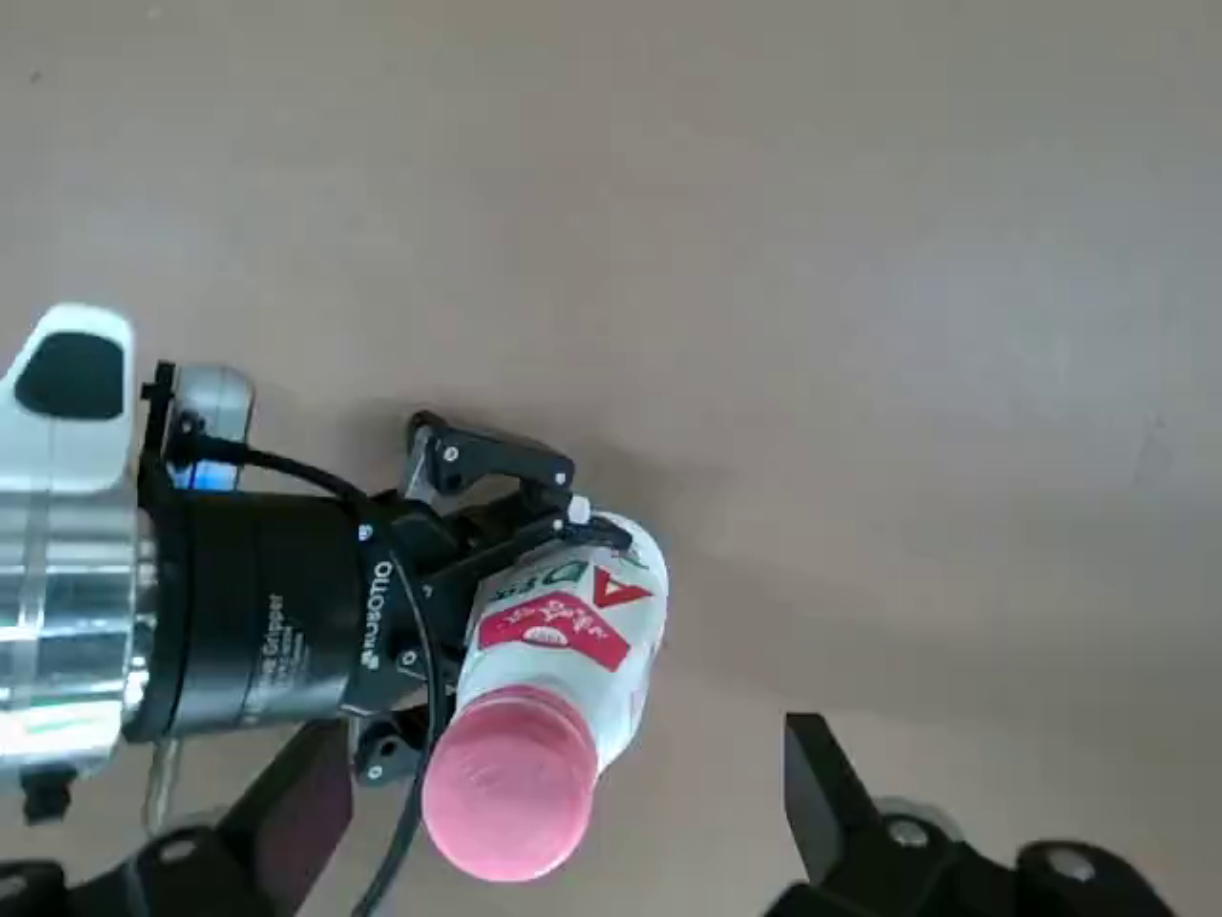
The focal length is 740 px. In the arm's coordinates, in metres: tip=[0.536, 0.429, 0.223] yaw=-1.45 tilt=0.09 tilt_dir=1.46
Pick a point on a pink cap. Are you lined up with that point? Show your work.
Pink cap: pixel (510, 774)
Going straight down, the gripper lands at: (618, 581)
Offset right in the image ≈ -0.018 m
Offset up in the image ≈ -0.024 m
Image right, in the arm's axes = (cos(yaw), sin(yaw)) = (cos(-1.45), sin(-1.45)) = (0.121, -0.993)
Image up, in the arm's axes = (-sin(yaw), cos(yaw)) = (0.993, 0.121)
Move = offset right * image right + offset up * image up = -0.018 * (0.121, -0.993) + (-0.024) * (0.993, 0.121) = (-0.026, 0.015) m
Target = tip + move = (0.536, 0.429) + (-0.026, 0.015) = (0.510, 0.444) m
Length of the move = sqrt((-0.026)^2 + 0.015^2) = 0.030 m
Lined up (within 0.02 m)? 0.030 >= 0.02, so no
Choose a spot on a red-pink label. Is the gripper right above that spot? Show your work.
Red-pink label: pixel (558, 621)
Going straight down, the gripper lands at: (618, 581)
Offset right in the image ≈ -0.016 m
Offset up in the image ≈ -0.004 m
Image right, in the arm's axes = (cos(yaw), sin(yaw)) = (cos(-1.45), sin(-1.45)) = (0.121, -0.993)
Image up, in the arm's axes = (-sin(yaw), cos(yaw)) = (0.993, 0.121)
Move = offset right * image right + offset up * image up = -0.016 * (0.121, -0.993) + (-0.004) * (0.993, 0.121) = (-0.006, 0.015) m
Target = tip + move = (0.536, 0.429) + (-0.006, 0.015) = (0.530, 0.444) m
Length of the move = sqrt((-0.006)^2 + 0.015^2) = 0.016 m
Lined up (within 0.02 m)? 0.016 < 0.02, so yes
